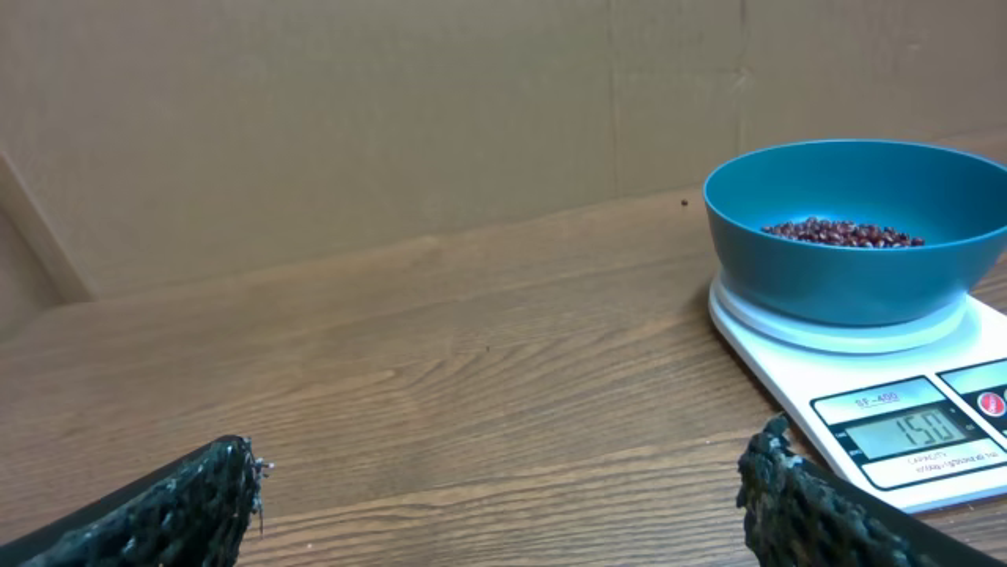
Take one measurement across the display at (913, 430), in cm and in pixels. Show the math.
Actual size ≈ 5.1 cm
Edge pixels: (856, 443), (953, 422)
Size in the image = √((953 − 856)² + (443 − 422)²) = 99 px
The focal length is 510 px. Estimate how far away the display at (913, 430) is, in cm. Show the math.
Depth = focal length × actual size / size in the image = 510 × 5.1 / 99 = 26.3 cm
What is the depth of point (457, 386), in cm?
37.2
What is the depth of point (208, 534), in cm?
8.2
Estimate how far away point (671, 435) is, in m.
0.301
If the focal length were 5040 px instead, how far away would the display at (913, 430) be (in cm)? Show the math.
Depth = focal length × actual size / size in the image = 5040 × 5.1 / 99 = 259.6 cm
